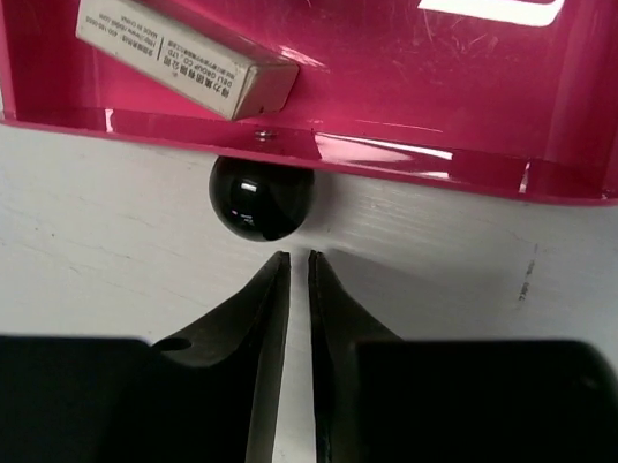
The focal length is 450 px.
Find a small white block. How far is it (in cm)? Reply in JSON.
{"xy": [186, 51], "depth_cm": 11.4}
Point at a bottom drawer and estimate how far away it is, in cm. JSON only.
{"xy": [330, 149], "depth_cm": 12.7}
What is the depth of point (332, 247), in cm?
15.5
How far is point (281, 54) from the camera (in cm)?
14.1
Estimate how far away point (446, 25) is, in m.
0.123
